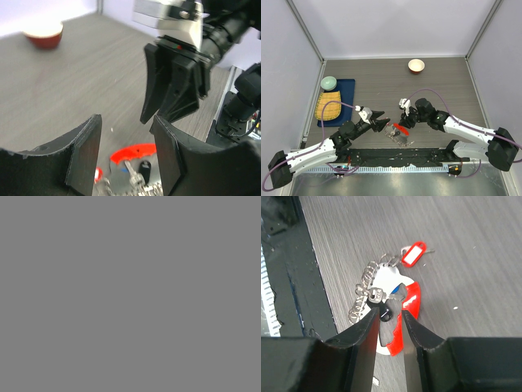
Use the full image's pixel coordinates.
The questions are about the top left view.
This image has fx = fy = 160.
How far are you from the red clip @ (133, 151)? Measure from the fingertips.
19.6 centimeters.
